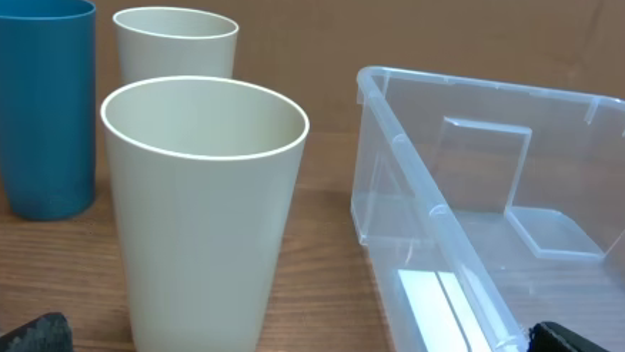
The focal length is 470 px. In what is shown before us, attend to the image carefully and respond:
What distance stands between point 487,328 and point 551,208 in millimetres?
383

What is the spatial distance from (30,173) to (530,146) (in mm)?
441

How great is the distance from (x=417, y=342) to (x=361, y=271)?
0.116 meters

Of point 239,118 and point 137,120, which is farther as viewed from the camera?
point 239,118

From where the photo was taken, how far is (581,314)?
0.375 m

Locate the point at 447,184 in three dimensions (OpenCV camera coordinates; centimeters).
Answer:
(13.4, 0.9, 46.6)

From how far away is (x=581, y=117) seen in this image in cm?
44.5

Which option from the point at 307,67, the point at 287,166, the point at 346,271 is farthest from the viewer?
the point at 307,67

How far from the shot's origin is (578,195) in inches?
18.80

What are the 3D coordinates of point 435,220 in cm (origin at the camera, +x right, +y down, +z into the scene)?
(5.6, 2.0, 21.2)

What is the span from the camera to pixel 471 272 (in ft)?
0.599

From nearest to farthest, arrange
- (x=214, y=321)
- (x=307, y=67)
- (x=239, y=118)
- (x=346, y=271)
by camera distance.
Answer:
(x=214, y=321) → (x=239, y=118) → (x=346, y=271) → (x=307, y=67)

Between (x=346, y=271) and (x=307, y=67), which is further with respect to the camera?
(x=307, y=67)

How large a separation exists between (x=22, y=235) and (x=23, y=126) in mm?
91

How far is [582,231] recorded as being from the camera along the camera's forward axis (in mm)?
476

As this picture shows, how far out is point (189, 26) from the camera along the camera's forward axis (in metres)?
0.362

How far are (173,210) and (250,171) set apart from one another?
3.4 centimetres

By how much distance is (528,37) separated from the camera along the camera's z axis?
0.575m

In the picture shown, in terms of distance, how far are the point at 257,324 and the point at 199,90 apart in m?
0.127

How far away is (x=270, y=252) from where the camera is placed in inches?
8.41

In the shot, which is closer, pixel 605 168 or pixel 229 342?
pixel 229 342

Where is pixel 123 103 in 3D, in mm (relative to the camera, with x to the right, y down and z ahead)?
(-87, -33, 210)

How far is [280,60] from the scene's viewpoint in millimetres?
573
